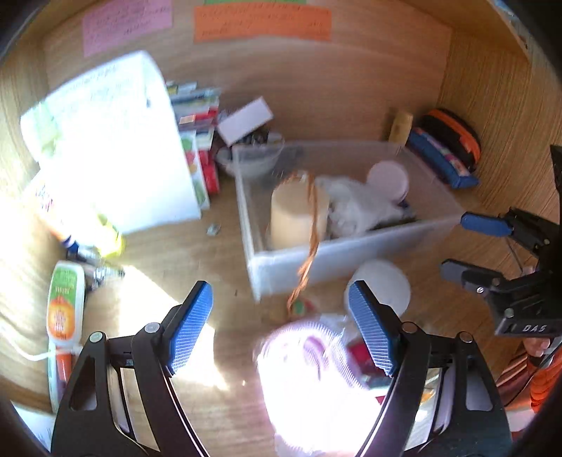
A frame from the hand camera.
How far back from the lens is the white box at (116, 148)?
A. 17 cm
B. 36 cm
A
Which object has the greater depth, the beige cylinder at (291, 218) or the surface at (186, 134)?
A. the beige cylinder at (291, 218)
B. the surface at (186, 134)
B
Tell me the distance between the camera and the surface at (413, 280).
A. 44 cm
B. 19 cm
C. 13 cm
D. 29 cm
B
which one closer to camera, the surface at (295, 59) or the white round lid at (386, 285)?
A. the white round lid at (386, 285)
B. the surface at (295, 59)
A
Check: the surface at (281, 85) nearer than 19 cm to camera?
A. No
B. Yes
A
Using depth, how far is the surface at (295, 59) from the surface at (407, 266)?
A. 32 cm
B. 61 cm
A
camera to the surface at (323, 211) distance pls
A. 18 cm
B. 9 cm
C. 4 cm
A
how far away is the white round lid at (386, 285) from the white box at (116, 148)
A. 31 cm
B. 64 cm
A
